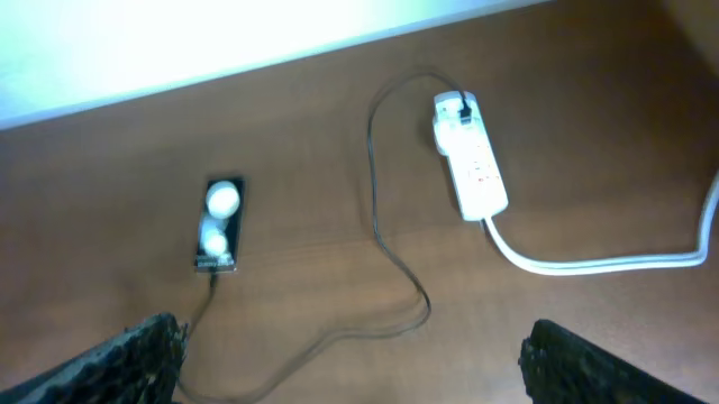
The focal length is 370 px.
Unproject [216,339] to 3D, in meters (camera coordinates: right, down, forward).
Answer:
(-0.200, 0.198, 0.518)

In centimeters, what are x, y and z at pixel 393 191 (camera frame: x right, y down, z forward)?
(5.9, -1.5, 57.4)

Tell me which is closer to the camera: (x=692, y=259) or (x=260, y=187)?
(x=692, y=259)

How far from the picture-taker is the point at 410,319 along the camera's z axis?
488 mm

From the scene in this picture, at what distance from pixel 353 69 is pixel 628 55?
1.567 ft

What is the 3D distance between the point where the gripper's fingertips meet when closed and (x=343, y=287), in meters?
0.43

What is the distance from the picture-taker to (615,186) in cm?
52.0

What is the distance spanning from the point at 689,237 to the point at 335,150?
0.52 meters

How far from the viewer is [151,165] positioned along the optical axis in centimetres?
68.1

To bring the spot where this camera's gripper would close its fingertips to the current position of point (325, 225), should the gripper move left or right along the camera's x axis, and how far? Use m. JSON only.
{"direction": "left", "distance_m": 0.048}

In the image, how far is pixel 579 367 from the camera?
0.07 metres

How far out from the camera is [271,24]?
0.67 metres

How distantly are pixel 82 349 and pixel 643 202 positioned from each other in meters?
0.84

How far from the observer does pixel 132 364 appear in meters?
0.07

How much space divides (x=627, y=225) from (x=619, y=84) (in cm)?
25.3

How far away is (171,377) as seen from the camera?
0.09m

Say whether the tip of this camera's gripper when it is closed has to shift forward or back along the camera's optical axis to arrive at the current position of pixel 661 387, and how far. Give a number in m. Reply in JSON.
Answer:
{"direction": "back", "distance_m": 0.034}

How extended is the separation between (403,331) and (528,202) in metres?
0.26

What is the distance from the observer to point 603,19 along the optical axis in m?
0.66

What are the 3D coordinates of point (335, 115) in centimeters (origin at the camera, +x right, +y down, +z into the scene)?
(-3.7, -15.6, 66.0)

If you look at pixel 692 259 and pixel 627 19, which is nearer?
pixel 692 259

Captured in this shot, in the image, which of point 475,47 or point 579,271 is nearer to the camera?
point 579,271

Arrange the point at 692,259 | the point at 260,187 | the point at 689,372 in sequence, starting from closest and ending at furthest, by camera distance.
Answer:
the point at 689,372, the point at 692,259, the point at 260,187

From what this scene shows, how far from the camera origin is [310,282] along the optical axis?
0.53 m

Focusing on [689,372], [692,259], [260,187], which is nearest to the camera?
[689,372]

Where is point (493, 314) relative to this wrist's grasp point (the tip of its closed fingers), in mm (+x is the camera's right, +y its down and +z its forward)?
(180, 114, 379)

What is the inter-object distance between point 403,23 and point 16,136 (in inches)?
33.51
